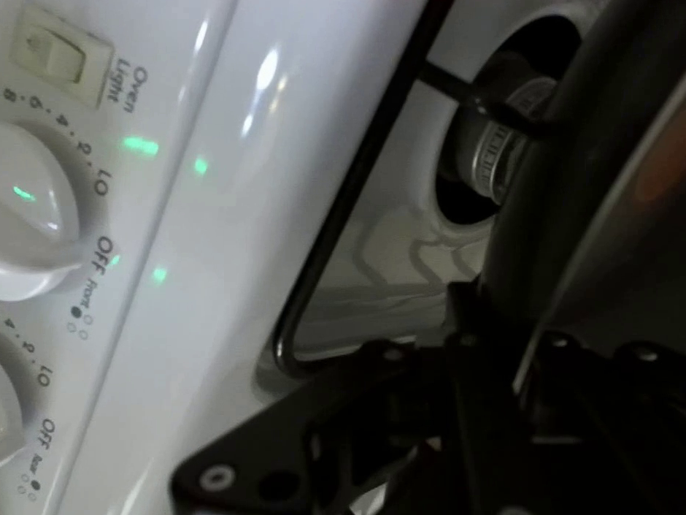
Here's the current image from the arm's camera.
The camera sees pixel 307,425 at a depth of 9.7 centimeters.
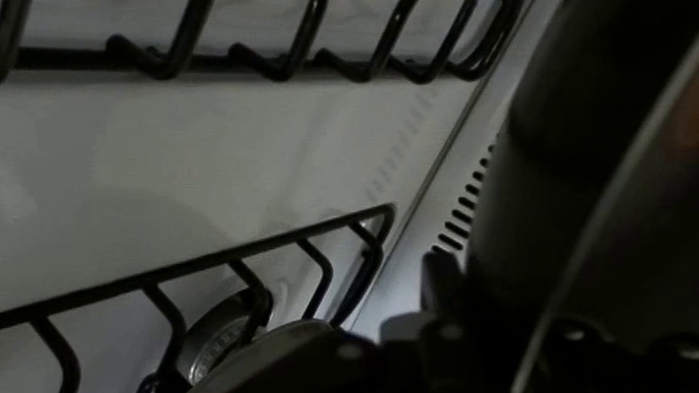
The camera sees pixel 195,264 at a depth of 35.7 centimeters.
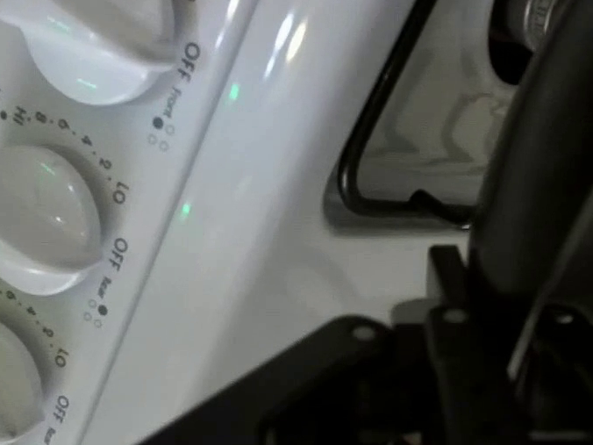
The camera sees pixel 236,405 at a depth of 10.0 centimeters.
